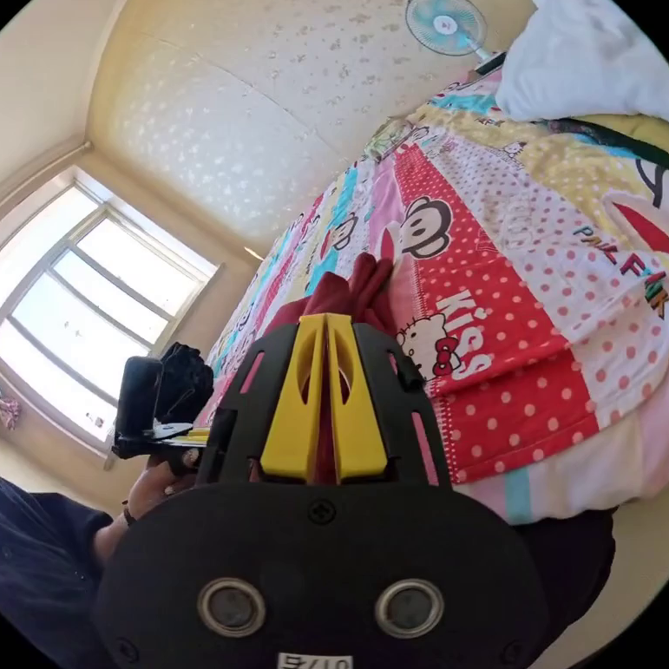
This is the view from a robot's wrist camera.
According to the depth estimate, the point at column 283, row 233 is 202.0 centimetres from the camera.
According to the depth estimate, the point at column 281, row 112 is 118.3 centimetres from the camera.
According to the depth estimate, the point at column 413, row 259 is 36.7 centimetres from the camera.
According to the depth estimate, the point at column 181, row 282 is 203.6 centimetres from the camera.
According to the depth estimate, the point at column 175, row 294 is 196.8 centimetres from the camera.
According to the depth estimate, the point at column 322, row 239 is 87.3 centimetres from the camera.
